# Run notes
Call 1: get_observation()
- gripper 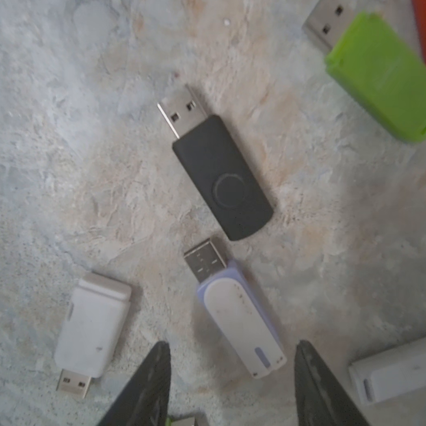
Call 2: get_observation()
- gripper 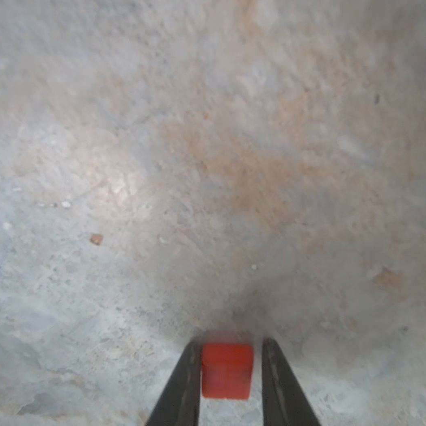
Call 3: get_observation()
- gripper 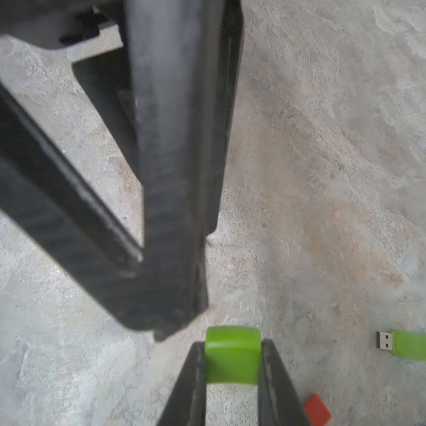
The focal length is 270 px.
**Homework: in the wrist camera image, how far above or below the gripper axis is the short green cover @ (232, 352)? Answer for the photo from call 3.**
Move 0.5 in up.

